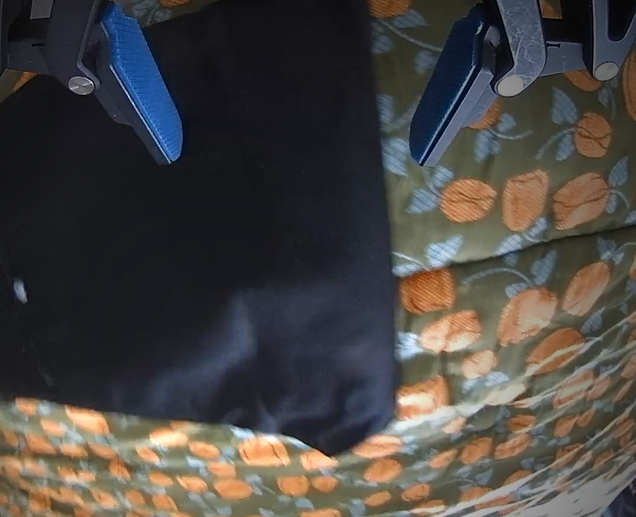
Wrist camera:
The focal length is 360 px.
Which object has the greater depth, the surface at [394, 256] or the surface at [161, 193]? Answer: surface at [394, 256]
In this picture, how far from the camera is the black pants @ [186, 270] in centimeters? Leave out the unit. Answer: 19.1
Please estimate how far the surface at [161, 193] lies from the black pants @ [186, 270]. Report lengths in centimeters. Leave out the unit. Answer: 4.5
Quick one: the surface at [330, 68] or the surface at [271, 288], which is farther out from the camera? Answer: surface at [271, 288]
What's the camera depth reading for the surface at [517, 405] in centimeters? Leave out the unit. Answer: 29.3
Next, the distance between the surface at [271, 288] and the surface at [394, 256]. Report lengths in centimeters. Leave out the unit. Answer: 7.1
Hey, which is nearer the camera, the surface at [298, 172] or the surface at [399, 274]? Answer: surface at [298, 172]
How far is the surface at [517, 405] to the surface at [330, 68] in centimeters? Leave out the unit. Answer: 32.7
